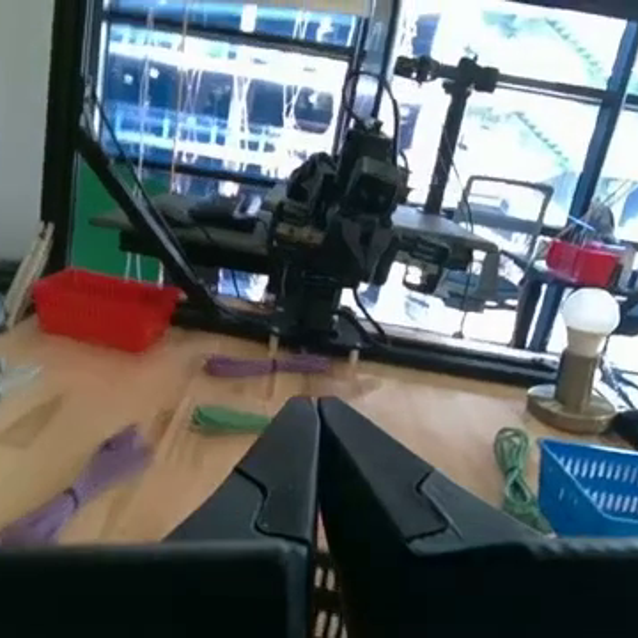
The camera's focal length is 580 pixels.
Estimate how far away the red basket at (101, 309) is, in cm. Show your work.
Real size ≈ 15.7 cm
Edge pixels: (34, 296), (168, 322)
Size in pixels = √((168 − 34)² + (322 − 296)²) = 136 px
Distance from the camera = focal length × real size / size in pixels = 580 × 15.7 / 136 = 67.0 cm
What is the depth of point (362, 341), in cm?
78.3
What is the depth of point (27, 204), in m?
3.434
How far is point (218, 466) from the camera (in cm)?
46.7
